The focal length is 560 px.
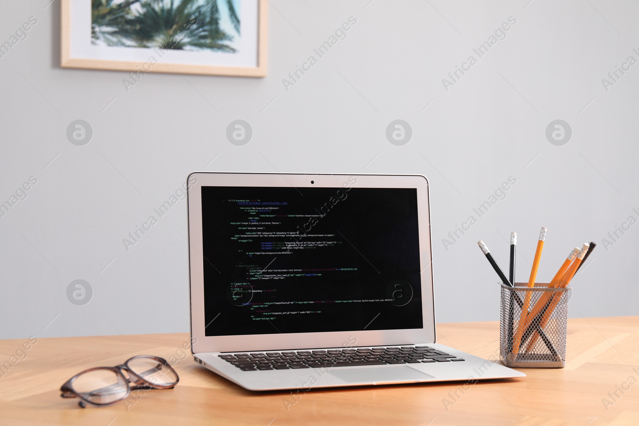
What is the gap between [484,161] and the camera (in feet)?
6.42

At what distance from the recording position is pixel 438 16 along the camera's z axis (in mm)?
1905

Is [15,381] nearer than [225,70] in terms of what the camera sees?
Yes

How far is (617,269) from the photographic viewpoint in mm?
2084

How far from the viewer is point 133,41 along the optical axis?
5.52 feet

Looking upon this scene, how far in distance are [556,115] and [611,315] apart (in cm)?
76

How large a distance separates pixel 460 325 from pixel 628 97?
1443mm

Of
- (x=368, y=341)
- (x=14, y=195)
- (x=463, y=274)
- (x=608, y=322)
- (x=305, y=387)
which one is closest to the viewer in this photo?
(x=305, y=387)

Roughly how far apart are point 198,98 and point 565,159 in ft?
4.31

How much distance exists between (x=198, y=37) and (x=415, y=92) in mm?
734

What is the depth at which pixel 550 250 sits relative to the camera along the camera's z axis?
2025 mm

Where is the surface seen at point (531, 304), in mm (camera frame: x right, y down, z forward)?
(289, 125, 761)

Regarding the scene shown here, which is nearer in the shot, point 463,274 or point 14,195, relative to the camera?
point 14,195

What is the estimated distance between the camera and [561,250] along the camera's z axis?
2.03 meters

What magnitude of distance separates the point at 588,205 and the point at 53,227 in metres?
1.82

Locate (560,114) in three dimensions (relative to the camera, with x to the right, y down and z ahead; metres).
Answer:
(0.87, -0.36, 2.02)

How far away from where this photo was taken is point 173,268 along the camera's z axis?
174 centimetres

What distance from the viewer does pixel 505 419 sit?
1.75 ft

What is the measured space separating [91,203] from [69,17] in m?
0.55

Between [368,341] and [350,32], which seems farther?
[350,32]

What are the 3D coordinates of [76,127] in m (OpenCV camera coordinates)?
(-0.72, -0.26, 1.66)

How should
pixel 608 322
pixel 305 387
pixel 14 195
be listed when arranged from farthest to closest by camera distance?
pixel 14 195, pixel 608 322, pixel 305 387

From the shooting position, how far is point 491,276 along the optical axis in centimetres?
198
